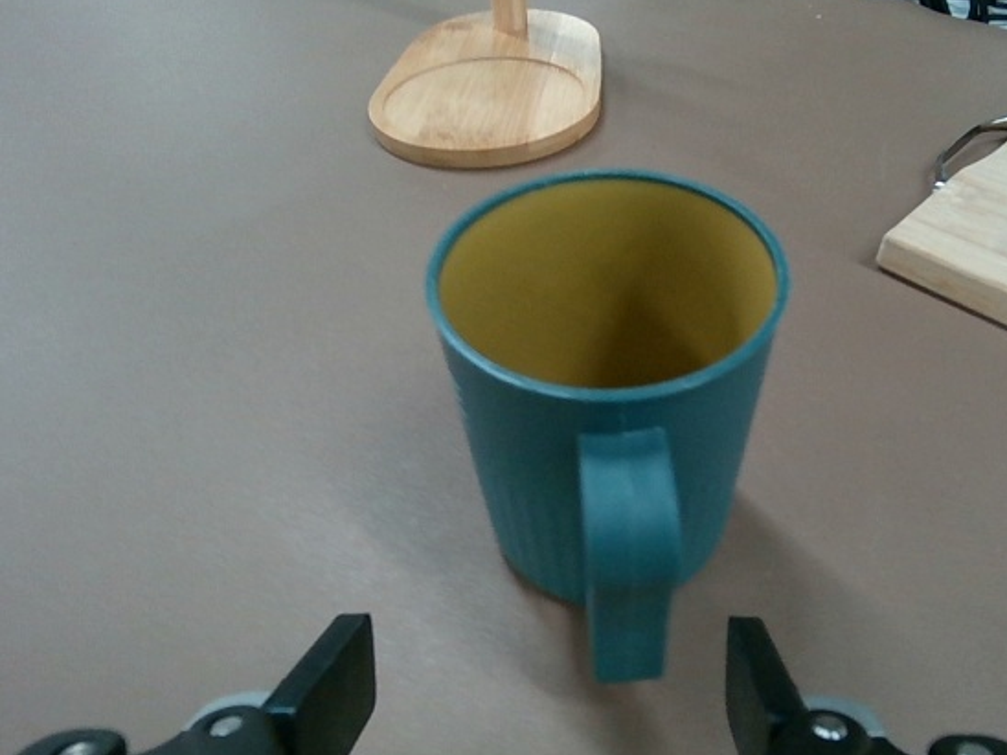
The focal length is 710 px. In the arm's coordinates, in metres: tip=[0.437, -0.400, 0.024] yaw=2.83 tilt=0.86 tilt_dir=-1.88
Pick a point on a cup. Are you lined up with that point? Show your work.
Cup: at (607, 408)
Where the gripper would land if it went straight down: (556, 718)
Error right in the picture: about 0.014 m
Error up in the picture: about 0.025 m
Picture right, in the arm's axes = (cos(yaw), sin(yaw)) = (cos(2.83), sin(2.83)) = (-0.952, 0.307)
Picture up, in the arm's axes = (-sin(yaw), cos(yaw)) = (-0.307, -0.952)
Move = error right * picture right + error up * picture up = 0.014 * (-0.952, 0.307) + 0.025 * (-0.307, -0.952) = (-0.021, -0.020) m
Target = tip + move = (0.437, -0.400) + (-0.021, -0.020) = (0.416, -0.420) m
Length of the move = sqrt((-0.021)^2 + (-0.020)^2) = 0.029 m
Lined up (within 0.02 m)? 0.029 >= 0.02, so no
